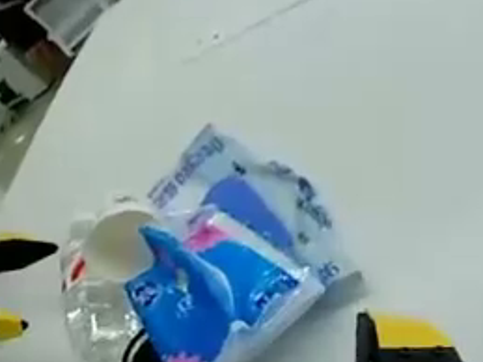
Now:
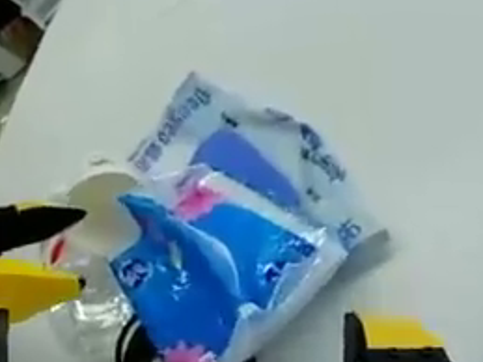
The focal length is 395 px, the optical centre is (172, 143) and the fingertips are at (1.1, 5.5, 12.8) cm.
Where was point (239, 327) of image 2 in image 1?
[229, 340]
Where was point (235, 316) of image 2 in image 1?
[227, 331]
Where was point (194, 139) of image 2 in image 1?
[206, 182]
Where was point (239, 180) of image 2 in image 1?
[242, 221]
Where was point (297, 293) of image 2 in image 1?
[279, 317]
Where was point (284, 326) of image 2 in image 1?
[269, 345]
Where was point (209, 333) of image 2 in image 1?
[206, 346]
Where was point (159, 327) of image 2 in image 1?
[164, 341]
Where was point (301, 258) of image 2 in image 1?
[286, 290]
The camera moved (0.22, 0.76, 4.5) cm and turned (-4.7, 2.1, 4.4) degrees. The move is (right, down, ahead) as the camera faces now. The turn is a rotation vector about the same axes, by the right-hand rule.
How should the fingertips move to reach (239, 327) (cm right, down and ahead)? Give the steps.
Match in image 1: (229, 340)
Lens distortion: too large to triangulate
Estimated depth ≈ 15.8 cm
Right of the camera ≈ 3.0 cm
Down from the camera ≈ 8.0 cm
From the fingertips = (right, down, depth) - fingertips = (3.0, 8.0, 15.8) - (1.1, 5.5, 12.8) = (1.9, 2.5, 3.0) cm
Between the fingers? no
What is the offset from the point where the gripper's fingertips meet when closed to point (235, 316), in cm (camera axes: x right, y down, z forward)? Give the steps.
Match in image 1: (227, 331)
Lens distortion: too large to triangulate
Estimated depth ≈ 16.2 cm
Right of the camera ≈ 2.8 cm
Down from the camera ≈ 7.7 cm
From the fingertips = (right, down, depth) - fingertips = (2.8, 7.7, 16.2) - (1.1, 5.5, 12.8) = (1.7, 2.2, 3.4) cm
Between the fingers? no
